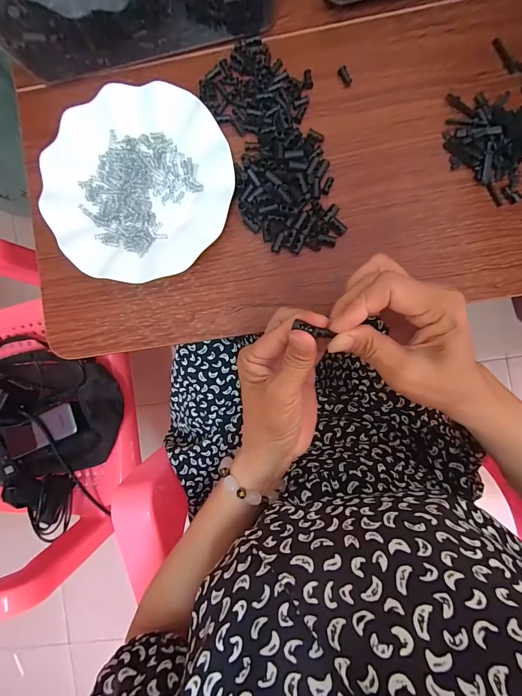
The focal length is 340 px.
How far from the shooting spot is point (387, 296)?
21.1cm

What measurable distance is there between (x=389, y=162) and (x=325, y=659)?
0.385 meters

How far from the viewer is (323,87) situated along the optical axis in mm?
336

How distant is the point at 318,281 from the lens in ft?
1.093

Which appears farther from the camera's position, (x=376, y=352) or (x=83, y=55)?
(x=83, y=55)

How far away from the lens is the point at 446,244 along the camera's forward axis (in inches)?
13.05

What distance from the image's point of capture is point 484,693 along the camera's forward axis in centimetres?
15.0

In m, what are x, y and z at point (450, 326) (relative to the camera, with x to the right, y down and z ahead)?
(0.114, -0.013, 0.207)

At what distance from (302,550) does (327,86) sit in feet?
1.325

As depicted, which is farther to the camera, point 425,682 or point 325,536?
point 325,536

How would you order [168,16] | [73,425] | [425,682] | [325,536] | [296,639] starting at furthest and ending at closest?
[73,425], [168,16], [325,536], [296,639], [425,682]

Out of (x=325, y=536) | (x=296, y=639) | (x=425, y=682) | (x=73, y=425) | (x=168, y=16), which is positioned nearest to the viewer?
(x=425, y=682)

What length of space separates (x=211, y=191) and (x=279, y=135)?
84 mm

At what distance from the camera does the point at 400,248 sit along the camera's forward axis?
0.335 metres

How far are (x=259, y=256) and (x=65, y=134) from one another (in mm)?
225

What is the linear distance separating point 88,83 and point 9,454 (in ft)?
1.811

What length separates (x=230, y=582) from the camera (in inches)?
8.45

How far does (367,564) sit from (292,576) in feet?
0.142

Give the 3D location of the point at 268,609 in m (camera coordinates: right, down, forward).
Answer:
(0.004, 0.144, 0.188)

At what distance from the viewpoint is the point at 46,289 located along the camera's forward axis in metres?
0.356

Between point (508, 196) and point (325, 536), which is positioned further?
point (508, 196)

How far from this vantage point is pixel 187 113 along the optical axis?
1.084ft

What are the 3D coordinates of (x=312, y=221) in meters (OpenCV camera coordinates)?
(0.050, -0.123, 0.333)
